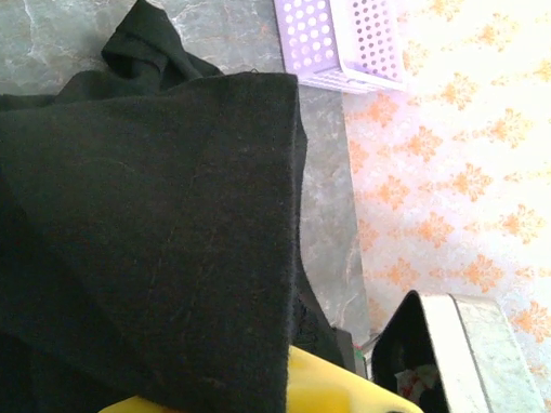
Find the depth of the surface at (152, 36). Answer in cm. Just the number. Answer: 31.3
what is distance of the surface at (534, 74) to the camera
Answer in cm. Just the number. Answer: 62.2
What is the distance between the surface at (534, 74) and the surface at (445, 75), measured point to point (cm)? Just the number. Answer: 11.9
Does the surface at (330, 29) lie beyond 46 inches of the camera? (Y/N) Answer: N.
